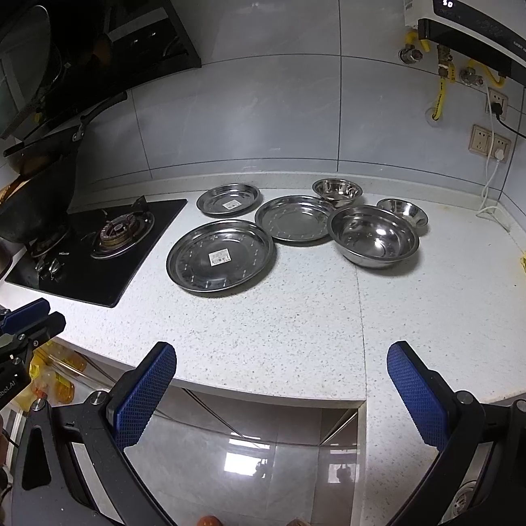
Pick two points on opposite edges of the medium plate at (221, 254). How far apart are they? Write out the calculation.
Actual size ~ 21.3 cm
Edge pixels: (169, 276), (268, 235)
Apparent size = sqrt((268 - 169)**2 + (276 - 235)**2) = 107 px
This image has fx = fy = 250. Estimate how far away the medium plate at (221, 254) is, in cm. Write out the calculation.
Distance from the camera = focal length * actual size / apparent size = 250 * 21.3 / 107 = 49.8 cm
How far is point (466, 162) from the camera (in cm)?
54.3
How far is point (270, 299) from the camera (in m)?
0.404
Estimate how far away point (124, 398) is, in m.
0.064
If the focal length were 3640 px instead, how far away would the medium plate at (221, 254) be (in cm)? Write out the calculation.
Distance from the camera = focal length * actual size / apparent size = 3640 * 21.3 / 107 = 724.6 cm
